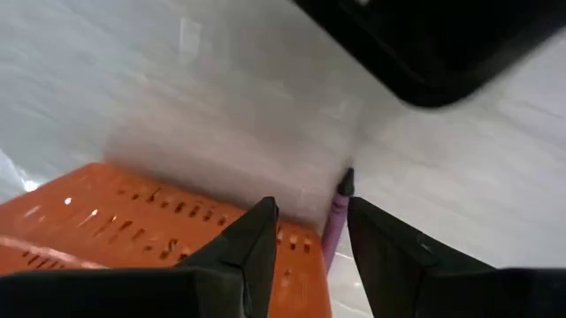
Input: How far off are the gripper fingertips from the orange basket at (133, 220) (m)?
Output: roughly 0.085 m
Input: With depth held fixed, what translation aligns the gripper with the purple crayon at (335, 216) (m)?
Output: 0.013 m to the right, 0.015 m down
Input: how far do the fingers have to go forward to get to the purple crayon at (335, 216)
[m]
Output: roughly 0.021 m
